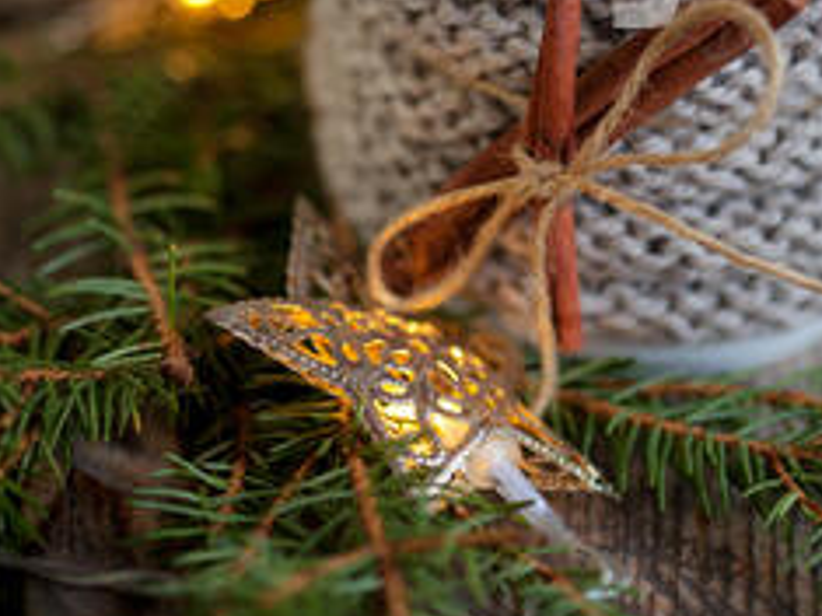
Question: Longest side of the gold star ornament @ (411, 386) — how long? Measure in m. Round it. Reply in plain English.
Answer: Lengthwise, the gold star ornament @ (411, 386) comes in at around 0.06 metres.

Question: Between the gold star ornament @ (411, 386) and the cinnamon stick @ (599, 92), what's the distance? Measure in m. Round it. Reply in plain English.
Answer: The real-world distance between the gold star ornament @ (411, 386) and the cinnamon stick @ (599, 92) is approximately 0.05 metres.

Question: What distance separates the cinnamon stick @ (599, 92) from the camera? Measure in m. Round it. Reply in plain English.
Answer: In this image, the depth of the cinnamon stick @ (599, 92) is roughly 0.39 metres.

